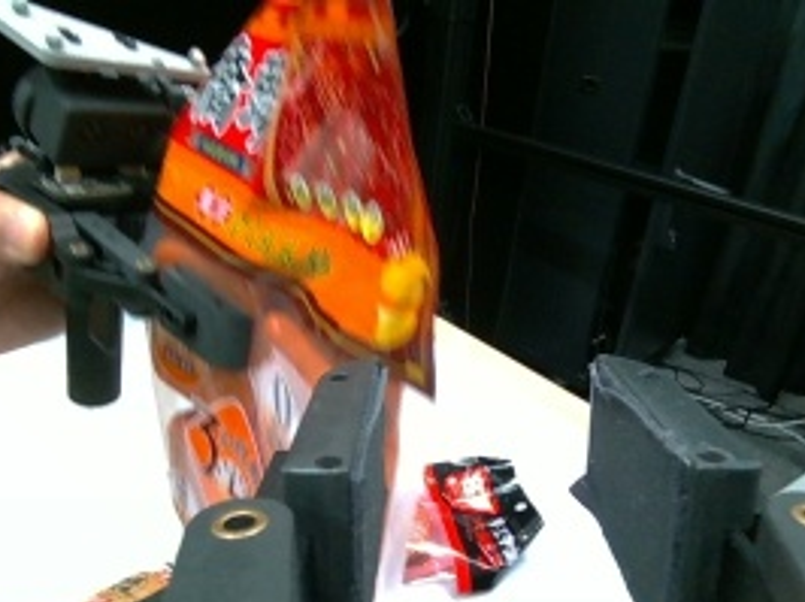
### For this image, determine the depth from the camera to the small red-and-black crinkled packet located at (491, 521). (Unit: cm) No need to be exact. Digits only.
45

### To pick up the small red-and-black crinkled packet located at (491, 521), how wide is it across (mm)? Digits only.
66

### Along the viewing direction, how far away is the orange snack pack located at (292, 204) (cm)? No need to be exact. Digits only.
18

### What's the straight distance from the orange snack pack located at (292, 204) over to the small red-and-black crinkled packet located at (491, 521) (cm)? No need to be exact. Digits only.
32

